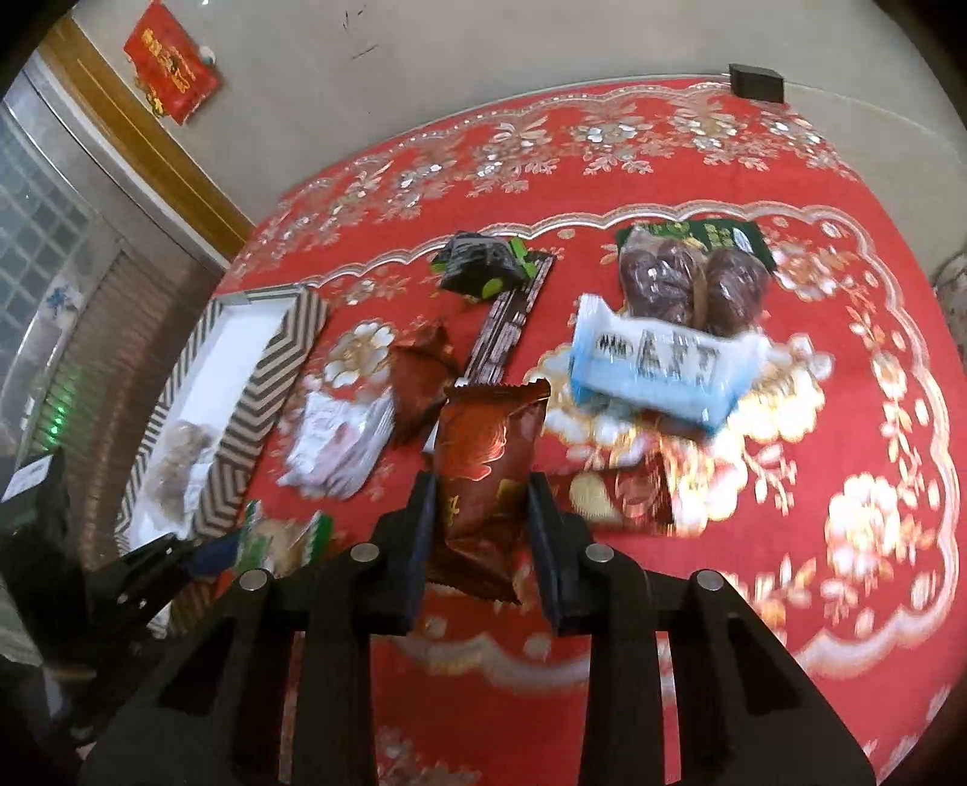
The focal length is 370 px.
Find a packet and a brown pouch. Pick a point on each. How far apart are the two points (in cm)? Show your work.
Packet: pixel (689, 375), depth ≈ 12.8 cm
Brown pouch: pixel (491, 427), depth ≈ 11.6 cm
Difference across the image ≈ 8.0 cm
Depth difference = 12.8 - 11.6 = 1.2 cm
Total distance = sqrt(difference across the image^2 + depth difference^2) = sqrt(8.0^2 + 1.2^2) = 8.1 cm
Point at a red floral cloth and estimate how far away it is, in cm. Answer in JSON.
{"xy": [535, 165], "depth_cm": 27.8}
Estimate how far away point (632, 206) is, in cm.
21.6
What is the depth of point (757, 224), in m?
0.171
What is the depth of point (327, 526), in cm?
16.3
